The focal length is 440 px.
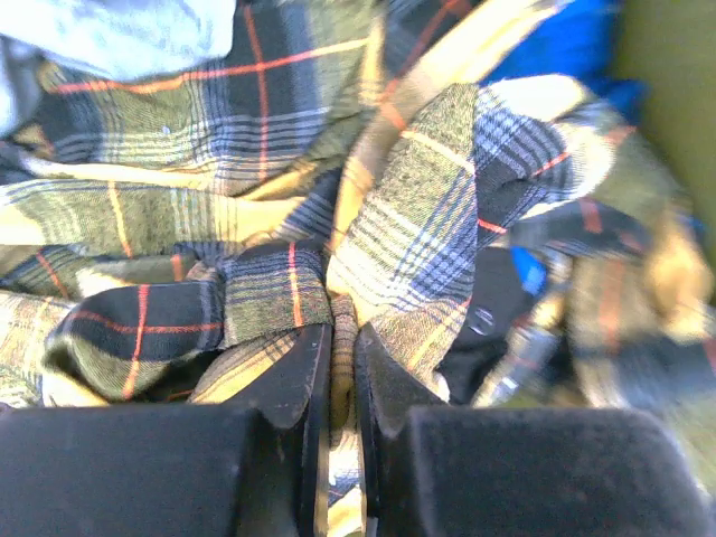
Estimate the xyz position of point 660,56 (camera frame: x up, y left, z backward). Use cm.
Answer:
(8.3, -12.0, -16.7)

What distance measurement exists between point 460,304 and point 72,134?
16.8cm

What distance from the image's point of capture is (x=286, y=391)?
84mm

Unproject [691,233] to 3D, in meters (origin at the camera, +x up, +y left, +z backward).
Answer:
(0.015, -0.135, -0.171)

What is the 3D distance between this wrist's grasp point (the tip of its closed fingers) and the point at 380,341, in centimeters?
2.5

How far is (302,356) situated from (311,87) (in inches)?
4.51

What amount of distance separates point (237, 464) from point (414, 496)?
0.51 inches

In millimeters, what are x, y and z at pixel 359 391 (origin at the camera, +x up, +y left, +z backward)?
(-24, -2, -88)

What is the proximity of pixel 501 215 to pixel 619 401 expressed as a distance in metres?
0.115

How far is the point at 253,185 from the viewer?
184 millimetres

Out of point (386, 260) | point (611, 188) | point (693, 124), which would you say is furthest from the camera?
point (611, 188)

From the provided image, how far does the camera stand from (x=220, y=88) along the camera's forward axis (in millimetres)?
177

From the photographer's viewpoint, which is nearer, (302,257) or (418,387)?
(418,387)

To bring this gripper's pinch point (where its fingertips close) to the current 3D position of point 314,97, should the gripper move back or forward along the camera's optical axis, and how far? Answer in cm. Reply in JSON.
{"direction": "forward", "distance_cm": 2.4}

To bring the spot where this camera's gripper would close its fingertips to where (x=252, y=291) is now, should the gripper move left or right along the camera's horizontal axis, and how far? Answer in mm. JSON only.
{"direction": "left", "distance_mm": 29}

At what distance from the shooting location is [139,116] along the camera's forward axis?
0.181 meters

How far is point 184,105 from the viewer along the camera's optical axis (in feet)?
0.588

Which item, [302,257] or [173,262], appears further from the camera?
[173,262]

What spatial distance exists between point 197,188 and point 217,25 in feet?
0.207

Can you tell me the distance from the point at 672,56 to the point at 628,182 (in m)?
0.047

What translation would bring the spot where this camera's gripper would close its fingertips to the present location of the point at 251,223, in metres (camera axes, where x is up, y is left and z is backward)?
(0.039, 0.040, -0.037)

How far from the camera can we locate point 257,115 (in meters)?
0.177

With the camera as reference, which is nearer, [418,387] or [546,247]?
[418,387]

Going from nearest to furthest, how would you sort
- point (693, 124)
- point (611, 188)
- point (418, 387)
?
point (418, 387) < point (693, 124) < point (611, 188)

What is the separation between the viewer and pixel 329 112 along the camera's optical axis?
17.4 centimetres

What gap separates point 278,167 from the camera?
180 mm

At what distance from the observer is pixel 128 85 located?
17.2 cm
